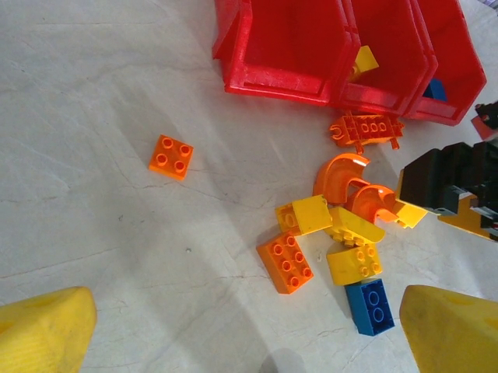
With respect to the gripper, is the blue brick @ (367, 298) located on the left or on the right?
Right
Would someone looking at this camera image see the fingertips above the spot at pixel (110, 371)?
Yes
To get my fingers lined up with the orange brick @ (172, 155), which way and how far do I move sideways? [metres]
0.062 metres left
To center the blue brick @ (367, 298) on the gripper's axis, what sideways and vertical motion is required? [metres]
0.120 metres right; 0.156 metres down
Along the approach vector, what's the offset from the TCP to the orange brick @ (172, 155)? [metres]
0.180 metres
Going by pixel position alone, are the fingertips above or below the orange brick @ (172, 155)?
Below
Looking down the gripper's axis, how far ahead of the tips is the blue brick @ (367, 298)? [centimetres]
15.1 centimetres
